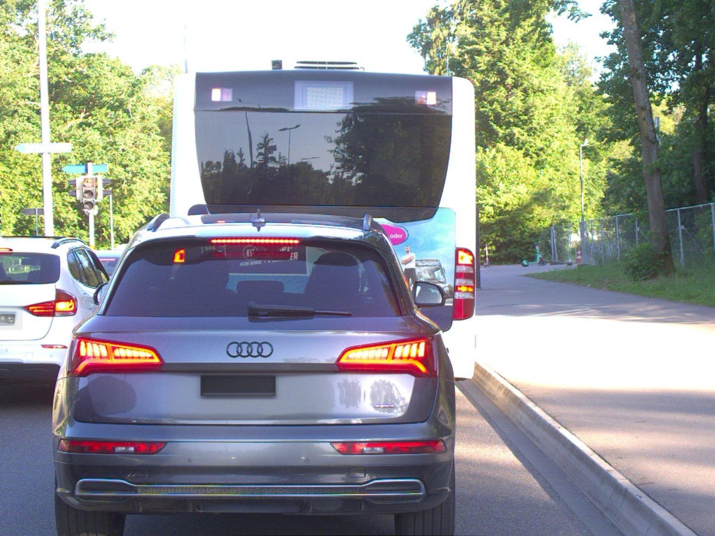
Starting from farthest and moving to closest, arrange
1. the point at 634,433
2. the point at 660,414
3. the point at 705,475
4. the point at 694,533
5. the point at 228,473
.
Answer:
1. the point at 660,414
2. the point at 634,433
3. the point at 705,475
4. the point at 694,533
5. the point at 228,473

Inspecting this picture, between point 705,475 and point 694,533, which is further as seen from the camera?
point 705,475

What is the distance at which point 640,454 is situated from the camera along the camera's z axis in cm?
967

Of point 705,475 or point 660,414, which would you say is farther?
point 660,414

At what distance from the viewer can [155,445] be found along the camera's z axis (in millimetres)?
6539

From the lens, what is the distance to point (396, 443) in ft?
21.6

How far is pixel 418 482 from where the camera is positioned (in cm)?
656

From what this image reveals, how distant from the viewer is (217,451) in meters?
6.49

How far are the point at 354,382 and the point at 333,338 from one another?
21 centimetres

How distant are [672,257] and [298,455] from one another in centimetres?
3354

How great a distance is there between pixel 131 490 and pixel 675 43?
146 ft

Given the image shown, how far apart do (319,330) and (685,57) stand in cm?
4345

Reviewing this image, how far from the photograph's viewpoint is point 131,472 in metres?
6.52

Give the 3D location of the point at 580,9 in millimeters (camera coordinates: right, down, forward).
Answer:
(6432, -7403, 44157)

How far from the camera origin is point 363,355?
6.61 metres

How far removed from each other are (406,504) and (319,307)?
920 millimetres

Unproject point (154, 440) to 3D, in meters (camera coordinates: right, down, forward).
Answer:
(-0.87, 0.73, 6.54)

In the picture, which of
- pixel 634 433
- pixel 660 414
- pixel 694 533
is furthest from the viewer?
pixel 660 414

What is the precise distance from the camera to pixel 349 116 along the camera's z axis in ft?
40.5

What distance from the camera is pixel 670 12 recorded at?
43931mm

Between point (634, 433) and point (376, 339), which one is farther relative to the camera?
point (634, 433)

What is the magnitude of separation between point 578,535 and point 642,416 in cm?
376

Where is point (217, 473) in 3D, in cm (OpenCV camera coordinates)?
(-59, 86, 646)
